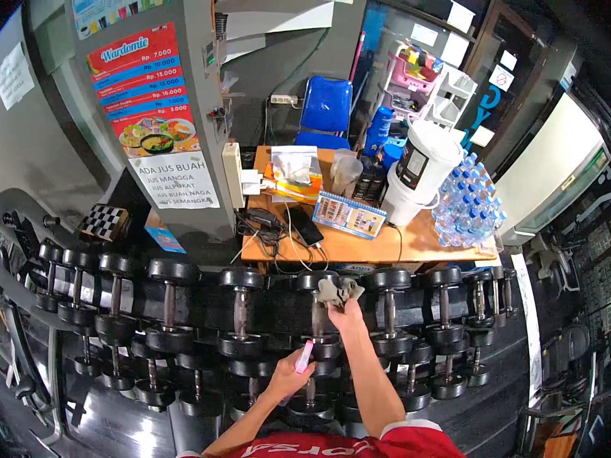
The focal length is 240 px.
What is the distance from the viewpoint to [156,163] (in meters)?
0.473

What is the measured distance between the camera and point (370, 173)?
831 mm

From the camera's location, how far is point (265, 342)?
626 mm

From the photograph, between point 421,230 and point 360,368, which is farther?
point 421,230

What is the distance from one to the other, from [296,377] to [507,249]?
244.1 centimetres

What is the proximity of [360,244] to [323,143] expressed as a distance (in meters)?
1.192

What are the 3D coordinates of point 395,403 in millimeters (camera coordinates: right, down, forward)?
(181, 340, 340)

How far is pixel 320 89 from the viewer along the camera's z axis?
57.93 inches

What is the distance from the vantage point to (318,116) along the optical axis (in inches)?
64.44

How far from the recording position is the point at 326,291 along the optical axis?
0.533 m

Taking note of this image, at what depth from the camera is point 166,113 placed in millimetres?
364

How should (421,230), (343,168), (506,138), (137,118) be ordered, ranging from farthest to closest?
(506,138)
(421,230)
(343,168)
(137,118)

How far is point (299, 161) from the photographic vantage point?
2.899ft

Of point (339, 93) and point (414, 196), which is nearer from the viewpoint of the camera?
point (414, 196)

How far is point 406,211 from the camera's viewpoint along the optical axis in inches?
32.16

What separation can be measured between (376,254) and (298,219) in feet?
1.090

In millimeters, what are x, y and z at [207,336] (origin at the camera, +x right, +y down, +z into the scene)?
(-298, 325, 614)

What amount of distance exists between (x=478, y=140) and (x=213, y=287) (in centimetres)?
275.0

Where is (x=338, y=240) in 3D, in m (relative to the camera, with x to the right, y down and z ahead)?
(0.118, 0.039, 0.833)

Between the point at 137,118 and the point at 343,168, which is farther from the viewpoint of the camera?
the point at 343,168

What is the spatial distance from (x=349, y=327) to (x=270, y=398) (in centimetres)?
22.6

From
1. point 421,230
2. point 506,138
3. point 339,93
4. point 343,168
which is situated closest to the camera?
point 343,168

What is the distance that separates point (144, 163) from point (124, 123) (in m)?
0.129
